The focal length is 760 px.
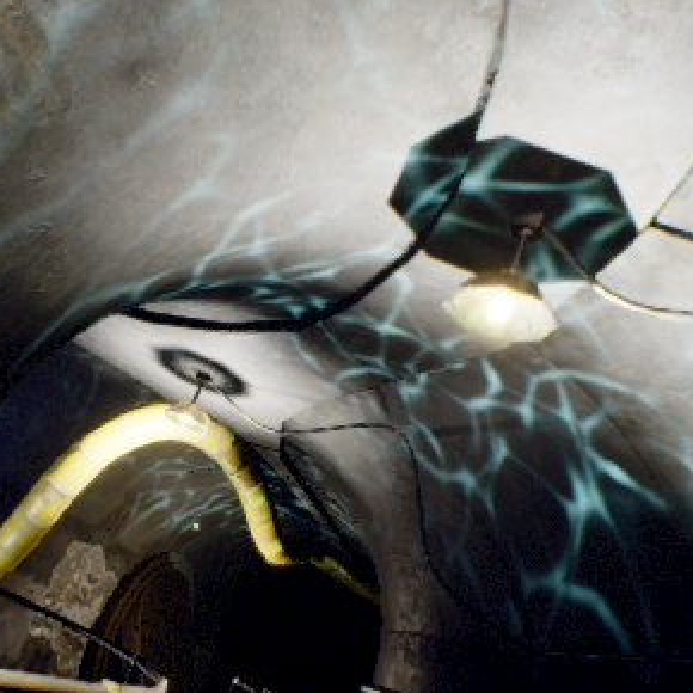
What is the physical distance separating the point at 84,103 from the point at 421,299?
246cm

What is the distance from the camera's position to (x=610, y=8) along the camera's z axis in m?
2.76

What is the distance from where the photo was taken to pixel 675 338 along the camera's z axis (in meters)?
4.18

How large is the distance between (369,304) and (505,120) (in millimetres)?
1862

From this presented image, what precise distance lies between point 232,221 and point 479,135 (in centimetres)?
119

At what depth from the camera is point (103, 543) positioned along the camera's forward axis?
34.3 feet

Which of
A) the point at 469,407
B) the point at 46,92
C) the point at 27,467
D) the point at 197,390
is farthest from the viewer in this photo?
the point at 27,467

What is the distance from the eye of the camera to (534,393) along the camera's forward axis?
528 centimetres

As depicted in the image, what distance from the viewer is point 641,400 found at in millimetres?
4632

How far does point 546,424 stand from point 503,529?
1162 millimetres

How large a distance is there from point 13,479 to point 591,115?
782cm

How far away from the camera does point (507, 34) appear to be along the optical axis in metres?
2.95

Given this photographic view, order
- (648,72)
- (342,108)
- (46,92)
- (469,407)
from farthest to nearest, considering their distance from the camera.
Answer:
(469,407)
(342,108)
(648,72)
(46,92)

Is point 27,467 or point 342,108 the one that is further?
point 27,467

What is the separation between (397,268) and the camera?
454cm

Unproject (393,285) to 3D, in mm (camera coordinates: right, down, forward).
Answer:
(230, -330, 4693)

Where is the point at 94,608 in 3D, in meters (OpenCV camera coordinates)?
(-3.79, 3.95, 10.67)

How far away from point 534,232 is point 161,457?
7.32 meters

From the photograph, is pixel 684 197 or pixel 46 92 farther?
pixel 684 197

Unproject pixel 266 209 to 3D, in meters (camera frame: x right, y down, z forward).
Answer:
(-0.42, -0.66, 3.86)

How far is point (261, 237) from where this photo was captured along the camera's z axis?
4.13 meters

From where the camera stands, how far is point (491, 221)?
12.8 ft

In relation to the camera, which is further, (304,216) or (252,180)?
(304,216)
